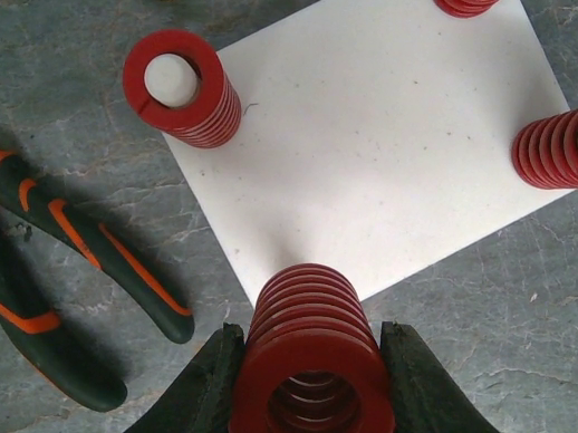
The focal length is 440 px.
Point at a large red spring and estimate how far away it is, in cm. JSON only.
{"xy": [314, 417], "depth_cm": 9.1}
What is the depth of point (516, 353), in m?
0.209
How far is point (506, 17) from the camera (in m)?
0.185
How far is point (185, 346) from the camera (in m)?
0.200
